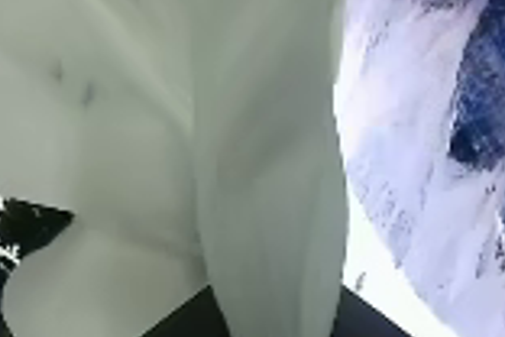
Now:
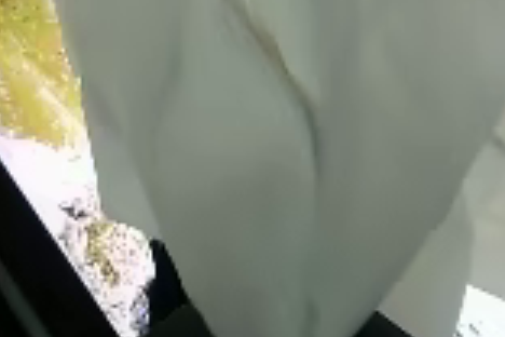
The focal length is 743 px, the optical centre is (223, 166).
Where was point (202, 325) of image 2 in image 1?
on the gripper
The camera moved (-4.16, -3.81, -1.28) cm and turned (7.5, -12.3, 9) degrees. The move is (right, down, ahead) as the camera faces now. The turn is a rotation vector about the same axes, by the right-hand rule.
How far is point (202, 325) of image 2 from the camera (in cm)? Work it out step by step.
Match in image 1: it moves with the camera, so can't triangulate
Depth: about 13.1 cm
